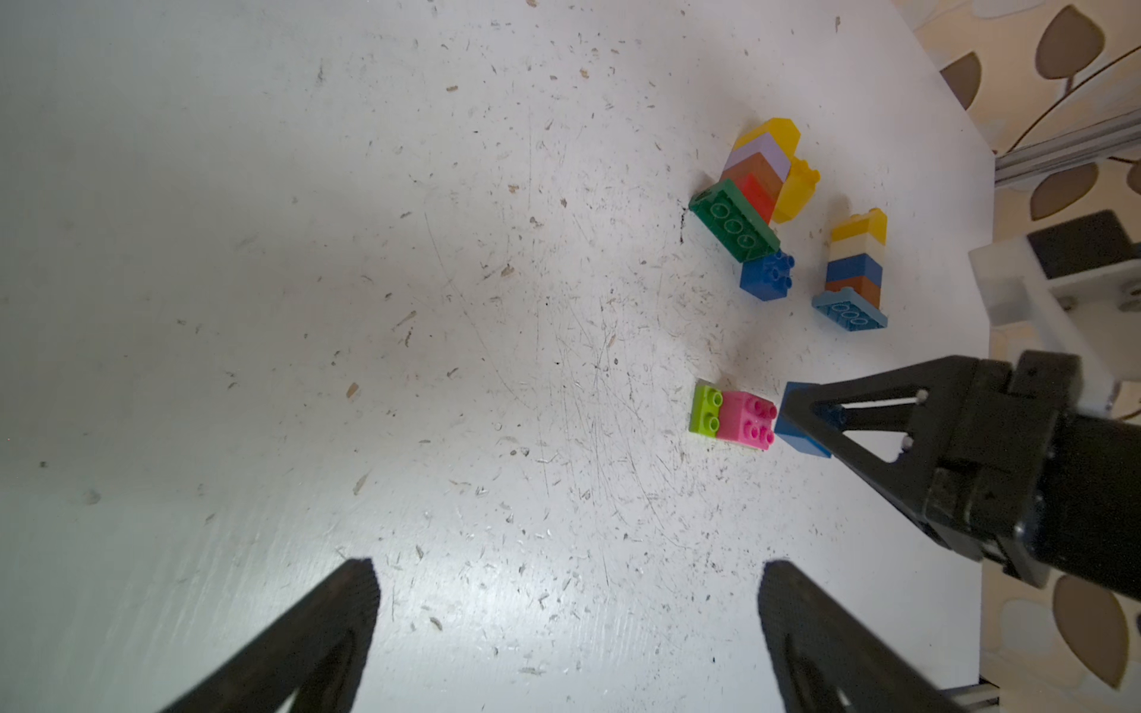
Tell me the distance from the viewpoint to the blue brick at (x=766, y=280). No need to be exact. 30 centimeters
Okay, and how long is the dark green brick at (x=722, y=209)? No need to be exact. 7 centimeters
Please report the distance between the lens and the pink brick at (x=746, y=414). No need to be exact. 27 centimeters
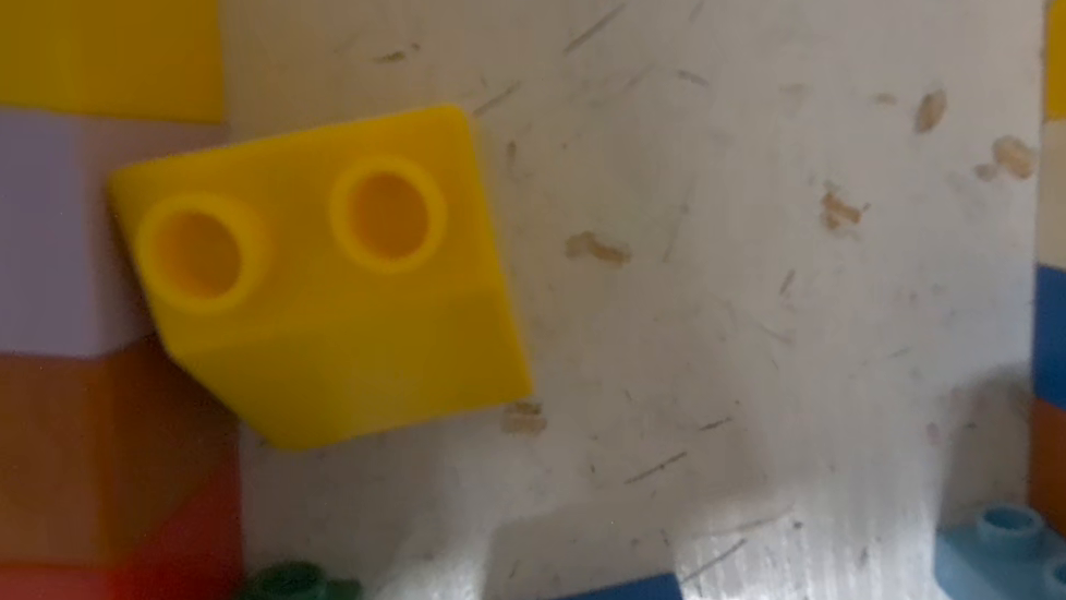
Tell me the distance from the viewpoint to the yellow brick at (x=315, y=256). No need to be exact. 7 centimeters
